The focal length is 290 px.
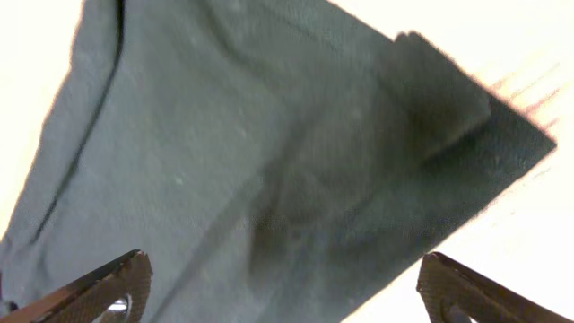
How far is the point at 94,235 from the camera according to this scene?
0.250m

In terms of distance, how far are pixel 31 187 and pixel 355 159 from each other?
0.300 meters

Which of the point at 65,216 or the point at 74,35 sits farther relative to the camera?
the point at 65,216

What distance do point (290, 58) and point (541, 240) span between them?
146 millimetres

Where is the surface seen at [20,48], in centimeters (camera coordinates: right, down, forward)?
(-21.7, -9.1, 23.7)

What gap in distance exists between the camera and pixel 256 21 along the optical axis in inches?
6.23

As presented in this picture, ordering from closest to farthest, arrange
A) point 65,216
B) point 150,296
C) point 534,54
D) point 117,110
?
point 534,54 < point 117,110 < point 150,296 < point 65,216

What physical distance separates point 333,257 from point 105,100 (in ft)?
0.638

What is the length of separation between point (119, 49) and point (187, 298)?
0.188 metres

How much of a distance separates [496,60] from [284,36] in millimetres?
98

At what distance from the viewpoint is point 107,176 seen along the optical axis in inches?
9.00

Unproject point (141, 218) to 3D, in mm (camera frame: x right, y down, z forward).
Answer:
(-111, 45, 223)

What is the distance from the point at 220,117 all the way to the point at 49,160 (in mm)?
183

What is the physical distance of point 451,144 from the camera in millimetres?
135

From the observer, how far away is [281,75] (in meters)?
0.159

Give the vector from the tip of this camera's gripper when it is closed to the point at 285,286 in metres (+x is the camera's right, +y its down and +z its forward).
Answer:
(0.001, 0.046, 0.091)

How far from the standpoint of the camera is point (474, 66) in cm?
12.6

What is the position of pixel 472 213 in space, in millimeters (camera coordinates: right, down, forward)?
(90, 25, 138)

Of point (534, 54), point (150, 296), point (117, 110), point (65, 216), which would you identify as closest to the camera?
point (534, 54)

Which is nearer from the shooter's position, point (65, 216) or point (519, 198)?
point (519, 198)

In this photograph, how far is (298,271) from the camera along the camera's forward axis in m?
0.180

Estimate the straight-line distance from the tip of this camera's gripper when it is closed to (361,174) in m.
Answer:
0.077

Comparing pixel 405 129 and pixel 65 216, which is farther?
pixel 65 216

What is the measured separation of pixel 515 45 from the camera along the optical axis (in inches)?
4.69

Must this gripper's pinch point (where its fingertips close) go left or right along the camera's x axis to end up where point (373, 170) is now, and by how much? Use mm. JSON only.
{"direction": "right", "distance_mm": 46}

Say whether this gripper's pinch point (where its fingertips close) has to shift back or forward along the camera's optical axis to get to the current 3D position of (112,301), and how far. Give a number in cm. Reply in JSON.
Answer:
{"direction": "back", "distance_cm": 1.9}

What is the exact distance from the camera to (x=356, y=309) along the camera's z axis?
170mm
